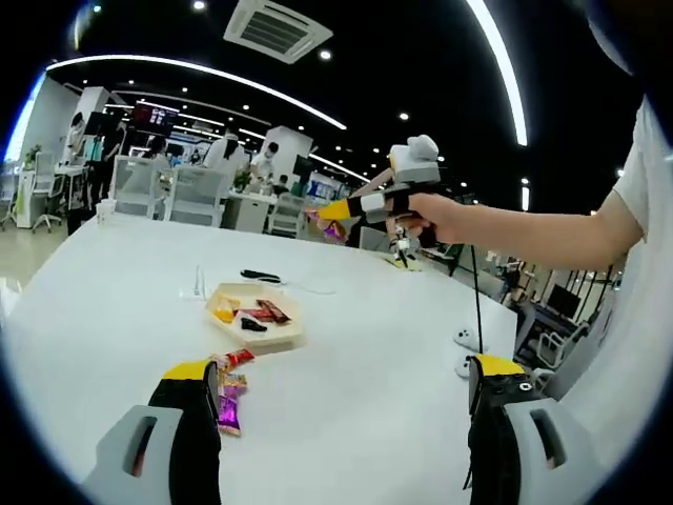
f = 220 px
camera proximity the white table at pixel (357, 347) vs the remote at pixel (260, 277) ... the white table
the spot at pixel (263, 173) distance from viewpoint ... 146.2 inches
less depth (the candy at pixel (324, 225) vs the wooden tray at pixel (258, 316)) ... the candy
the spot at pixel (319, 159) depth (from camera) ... 220.0 inches
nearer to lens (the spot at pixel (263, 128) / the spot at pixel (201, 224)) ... the spot at pixel (201, 224)
